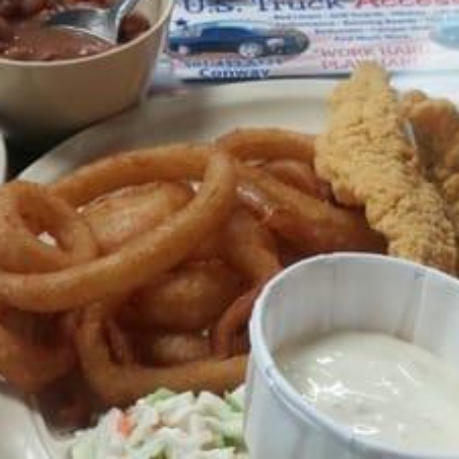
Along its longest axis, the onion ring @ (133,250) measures 8 cm.
